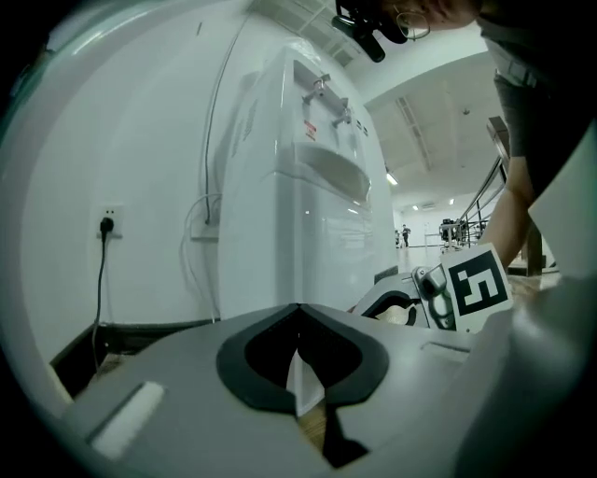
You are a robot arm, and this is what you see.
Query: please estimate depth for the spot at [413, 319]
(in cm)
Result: 12.6 centimeters
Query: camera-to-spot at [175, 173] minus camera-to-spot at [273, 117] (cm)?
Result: 13.2 centimeters
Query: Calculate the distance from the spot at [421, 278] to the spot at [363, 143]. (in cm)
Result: 137.4 centimeters
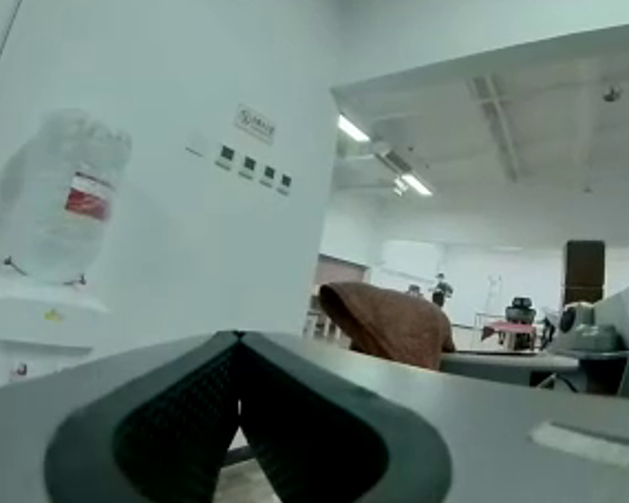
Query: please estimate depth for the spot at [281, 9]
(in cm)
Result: 149.1 centimeters
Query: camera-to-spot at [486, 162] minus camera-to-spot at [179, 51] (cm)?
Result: 433.0 centimeters
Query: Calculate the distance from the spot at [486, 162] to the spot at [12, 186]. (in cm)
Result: 615.9 centimeters
